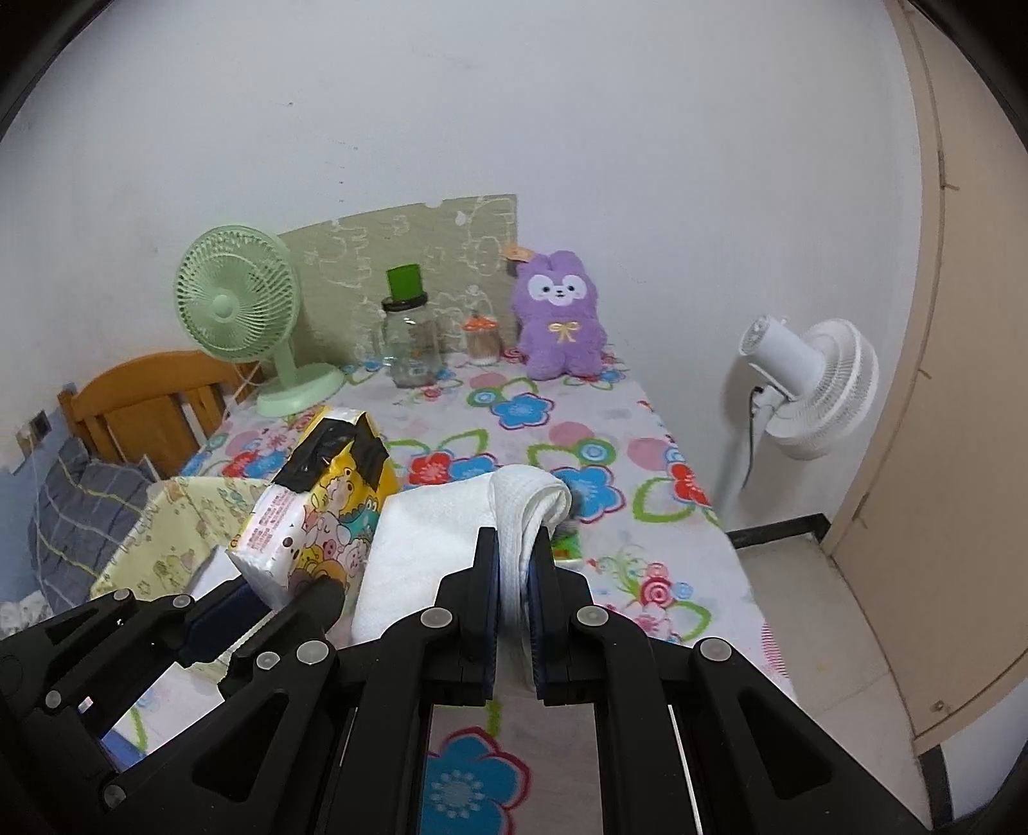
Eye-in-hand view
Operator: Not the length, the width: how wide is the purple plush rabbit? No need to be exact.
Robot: The purple plush rabbit: about 5 inches.
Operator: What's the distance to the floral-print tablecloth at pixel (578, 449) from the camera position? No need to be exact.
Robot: It's about 17 inches away.
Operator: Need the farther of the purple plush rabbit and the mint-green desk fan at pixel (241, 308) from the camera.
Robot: That's the purple plush rabbit.
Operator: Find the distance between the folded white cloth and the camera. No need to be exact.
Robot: Around 5 inches.
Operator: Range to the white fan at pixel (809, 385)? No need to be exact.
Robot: Close to 22 inches.
